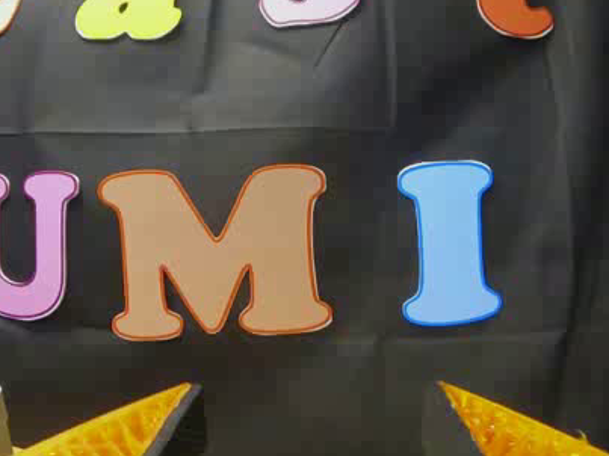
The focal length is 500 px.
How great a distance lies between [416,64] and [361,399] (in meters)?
0.623

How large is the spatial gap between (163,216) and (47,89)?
395 millimetres

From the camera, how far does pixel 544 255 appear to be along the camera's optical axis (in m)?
0.727

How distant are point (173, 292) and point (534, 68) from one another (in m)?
0.753

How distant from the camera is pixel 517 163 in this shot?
751 mm

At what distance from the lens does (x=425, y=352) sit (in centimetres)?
73.0

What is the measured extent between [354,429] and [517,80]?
71.7 cm

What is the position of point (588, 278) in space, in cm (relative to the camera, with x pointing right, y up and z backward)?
(46.3, -9.7, -71.7)

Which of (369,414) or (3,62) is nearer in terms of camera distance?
(369,414)

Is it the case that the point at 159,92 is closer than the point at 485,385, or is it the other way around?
the point at 485,385

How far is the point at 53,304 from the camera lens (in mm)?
776

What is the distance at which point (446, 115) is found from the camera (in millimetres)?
771

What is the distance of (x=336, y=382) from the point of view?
737mm

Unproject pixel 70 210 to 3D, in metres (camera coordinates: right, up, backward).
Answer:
(-0.403, 0.032, -0.792)

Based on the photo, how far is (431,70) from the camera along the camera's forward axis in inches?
30.46

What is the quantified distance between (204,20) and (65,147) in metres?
0.370

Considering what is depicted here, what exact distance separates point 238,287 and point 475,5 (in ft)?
2.312

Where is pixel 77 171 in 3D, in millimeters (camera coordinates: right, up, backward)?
(-395, 110, -800)

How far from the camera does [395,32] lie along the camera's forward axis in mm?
789

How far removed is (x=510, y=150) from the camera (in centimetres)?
75.5
